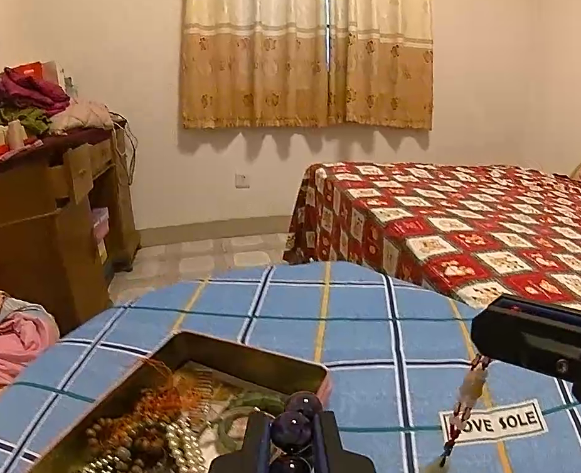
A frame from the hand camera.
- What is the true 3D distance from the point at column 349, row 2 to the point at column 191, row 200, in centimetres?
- It comes to 151.5 centimetres.
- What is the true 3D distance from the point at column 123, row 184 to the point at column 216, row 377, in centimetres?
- It comes to 185.1 centimetres.
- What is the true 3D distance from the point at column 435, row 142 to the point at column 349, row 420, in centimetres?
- It comes to 242.7 centimetres.
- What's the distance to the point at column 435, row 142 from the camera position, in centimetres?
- I'd estimate 239.1 centimetres.
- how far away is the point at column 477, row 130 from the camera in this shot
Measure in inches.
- 93.6 inches from the camera.
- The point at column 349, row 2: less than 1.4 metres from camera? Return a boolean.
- false
